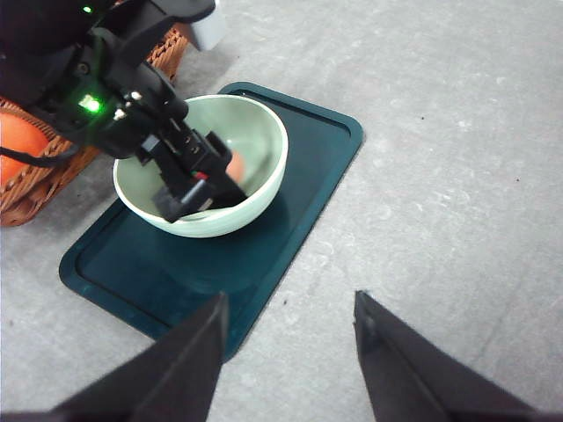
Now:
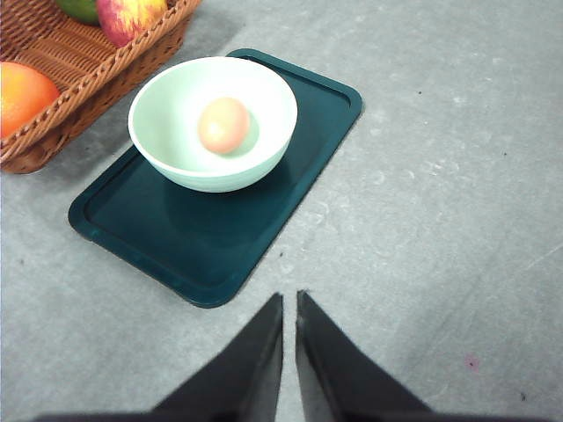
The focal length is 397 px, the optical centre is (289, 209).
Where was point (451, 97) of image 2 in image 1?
[456, 121]
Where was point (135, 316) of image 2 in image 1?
hidden
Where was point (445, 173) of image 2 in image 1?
[455, 204]
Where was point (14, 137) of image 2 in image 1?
[0, 193]
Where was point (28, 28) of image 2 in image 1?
hidden
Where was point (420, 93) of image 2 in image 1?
[422, 119]
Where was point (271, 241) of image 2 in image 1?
[274, 287]
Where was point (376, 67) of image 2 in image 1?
[375, 93]
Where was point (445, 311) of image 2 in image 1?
[466, 360]
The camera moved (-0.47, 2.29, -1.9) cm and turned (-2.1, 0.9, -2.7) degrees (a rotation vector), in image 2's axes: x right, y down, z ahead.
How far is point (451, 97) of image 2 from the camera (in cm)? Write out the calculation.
Match in image 1: (456, 121)
Lens distortion: small
With the camera's turn undone = (456, 121) rotated by (2.1, -0.9, 2.7) degrees = (454, 114)
Disparity in y = 114 - 97 = 17 px
Pixels from centre = 114 - 209 = -95 px
Depth = (focal length * move down - pixels from centre * move ahead) / disparity = (397 * 2.29 - (-95) * (-1.9)) / 17 = (909.13 - 180.5) / 17 = 728.63 / 17 = 42.9 cm
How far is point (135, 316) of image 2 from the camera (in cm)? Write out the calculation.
Match in image 1: hidden, so can't triangulate
Depth ~ 29.7 cm
